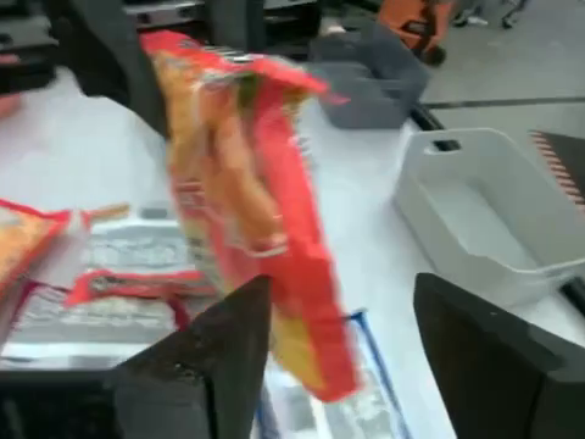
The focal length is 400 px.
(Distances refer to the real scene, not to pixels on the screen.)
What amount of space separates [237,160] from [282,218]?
0.020 m

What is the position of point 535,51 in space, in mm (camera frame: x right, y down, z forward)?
(1991, -1373, 3161)

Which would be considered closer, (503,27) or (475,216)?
(475,216)

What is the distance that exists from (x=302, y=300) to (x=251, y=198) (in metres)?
0.031

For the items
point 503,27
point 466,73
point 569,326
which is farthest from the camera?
point 503,27

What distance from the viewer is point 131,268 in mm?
319

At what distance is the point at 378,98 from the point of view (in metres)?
0.530

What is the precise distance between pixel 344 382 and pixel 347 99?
0.464m

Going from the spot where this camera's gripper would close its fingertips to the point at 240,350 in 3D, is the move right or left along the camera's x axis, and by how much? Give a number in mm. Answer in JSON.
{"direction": "left", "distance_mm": 23}

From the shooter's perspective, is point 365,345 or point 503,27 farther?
point 503,27

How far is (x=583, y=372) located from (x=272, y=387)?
0.805 feet

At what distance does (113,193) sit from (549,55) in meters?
3.804

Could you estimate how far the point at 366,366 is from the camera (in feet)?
0.980

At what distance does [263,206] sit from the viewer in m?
0.106

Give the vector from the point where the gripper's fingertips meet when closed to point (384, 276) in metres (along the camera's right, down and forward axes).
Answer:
(0.079, 0.038, 0.287)

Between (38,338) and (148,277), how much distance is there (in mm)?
82

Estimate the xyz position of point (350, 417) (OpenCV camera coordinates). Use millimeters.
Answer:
(40, 137, 270)

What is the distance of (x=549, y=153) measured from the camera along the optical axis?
85.21 inches

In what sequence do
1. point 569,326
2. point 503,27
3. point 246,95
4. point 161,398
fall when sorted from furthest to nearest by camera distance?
point 503,27 > point 569,326 > point 246,95 > point 161,398

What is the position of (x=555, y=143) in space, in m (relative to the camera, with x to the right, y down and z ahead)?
(1.531, -0.444, 2.247)

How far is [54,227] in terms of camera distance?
354 mm

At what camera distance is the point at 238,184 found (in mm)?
108

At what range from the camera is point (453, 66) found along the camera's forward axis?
107.93 inches

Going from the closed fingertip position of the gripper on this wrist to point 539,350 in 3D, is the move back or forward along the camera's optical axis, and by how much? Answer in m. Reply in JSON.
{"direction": "back", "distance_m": 0.046}

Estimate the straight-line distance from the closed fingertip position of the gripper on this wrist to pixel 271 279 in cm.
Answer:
2.0

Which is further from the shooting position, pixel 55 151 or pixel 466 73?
pixel 466 73

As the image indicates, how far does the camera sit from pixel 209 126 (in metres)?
0.111
